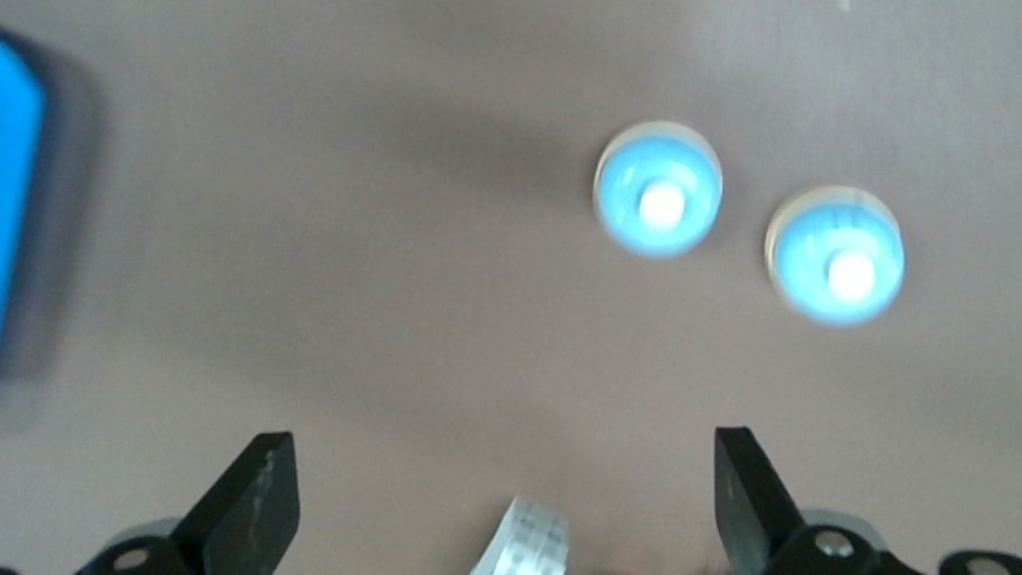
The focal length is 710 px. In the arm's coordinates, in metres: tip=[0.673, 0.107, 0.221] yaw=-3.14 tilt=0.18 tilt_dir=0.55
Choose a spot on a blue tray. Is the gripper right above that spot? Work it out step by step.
Blue tray: pixel (2, 96)
Going straight down, the gripper lands at: (590, 210)
Offset right in the picture ~ -0.336 m
Offset up in the picture ~ 0.061 m
Picture right, in the arm's axes = (cos(yaw), sin(yaw)) = (cos(-3.14), sin(-3.14)) = (-1.000, -0.002)
Picture up, in the arm's axes = (-sin(yaw), cos(yaw)) = (0.002, -1.000)
Move = offset right * picture right + offset up * picture up = -0.336 * (-1.000, -0.002) + 0.061 * (0.002, -1.000) = (0.336, -0.060) m
Target = tip + move = (0.673, 0.107) + (0.336, -0.060) = (1.009, 0.047) m
Distance to move = sqrt(0.336**2 + (-0.060)**2) = 0.341 m
Lined up (within 0.02 m)? 0.341 >= 0.02, so no
